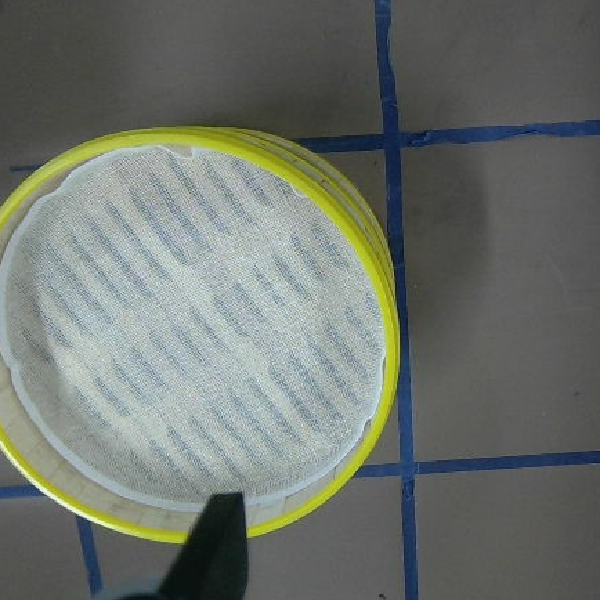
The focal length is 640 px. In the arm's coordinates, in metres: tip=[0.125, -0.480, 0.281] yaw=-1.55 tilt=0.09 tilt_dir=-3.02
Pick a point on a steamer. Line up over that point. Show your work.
Steamer: at (180, 342)
Spot straight below the gripper: (403, 281)
Gap right in the image: about -0.130 m
Gap up in the image: about -0.017 m
Image right, in the arm's axes = (cos(yaw), sin(yaw)) = (cos(-1.55), sin(-1.55)) = (0.021, -1.000)
Image up, in the arm's axes = (-sin(yaw), cos(yaw)) = (1.000, 0.021)
Move = gap right * image right + gap up * image up = -0.130 * (0.021, -1.000) + (-0.017) * (1.000, 0.021) = (-0.020, 0.130) m
Target = tip + move = (0.125, -0.480) + (-0.020, 0.130) = (0.105, -0.350) m
Length of the move = sqrt((-0.020)^2 + 0.130^2) = 0.132 m
Lined up before the move (within 0.02 m)? 0.132 >= 0.02, so no
